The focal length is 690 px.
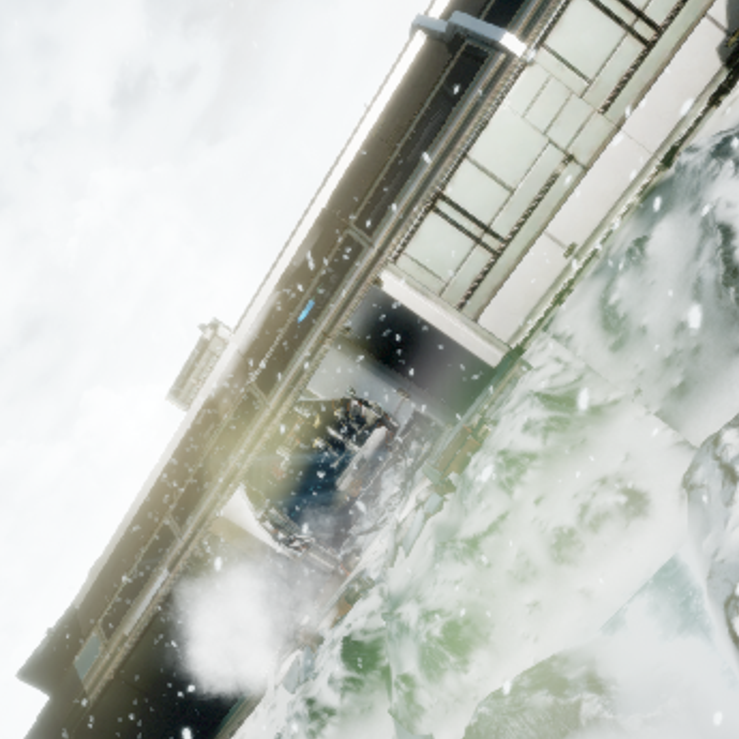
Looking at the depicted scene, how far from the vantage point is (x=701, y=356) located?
8.43m

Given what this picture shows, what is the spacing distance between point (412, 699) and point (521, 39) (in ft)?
33.6

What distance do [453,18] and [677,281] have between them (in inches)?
247

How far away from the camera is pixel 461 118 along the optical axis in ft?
40.6

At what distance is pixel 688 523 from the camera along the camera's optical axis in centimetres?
731

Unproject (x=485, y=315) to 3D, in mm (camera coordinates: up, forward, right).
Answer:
(818, 12503, 1973)

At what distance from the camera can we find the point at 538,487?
924cm

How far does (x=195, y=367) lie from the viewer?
61.3ft

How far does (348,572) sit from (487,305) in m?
5.57

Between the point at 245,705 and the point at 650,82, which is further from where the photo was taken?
the point at 245,705

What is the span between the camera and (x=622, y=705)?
6.28 meters

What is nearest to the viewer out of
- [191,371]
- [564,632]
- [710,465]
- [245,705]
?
[710,465]

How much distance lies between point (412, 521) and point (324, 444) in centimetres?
888

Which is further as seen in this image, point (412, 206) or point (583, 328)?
point (412, 206)

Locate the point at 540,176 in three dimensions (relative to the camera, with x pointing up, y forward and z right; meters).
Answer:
(2.98, 12.03, 2.72)

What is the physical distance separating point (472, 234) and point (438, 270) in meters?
0.80

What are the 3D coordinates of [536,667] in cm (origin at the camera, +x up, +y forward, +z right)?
(-344, 755, 190)

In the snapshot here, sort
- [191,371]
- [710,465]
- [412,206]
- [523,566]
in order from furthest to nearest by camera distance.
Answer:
[191,371] > [412,206] > [523,566] > [710,465]

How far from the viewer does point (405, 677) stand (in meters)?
8.90

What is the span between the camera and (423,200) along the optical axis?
1243cm

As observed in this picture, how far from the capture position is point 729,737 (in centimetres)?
526

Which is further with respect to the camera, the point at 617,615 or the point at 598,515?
the point at 598,515

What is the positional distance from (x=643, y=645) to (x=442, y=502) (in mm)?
5111
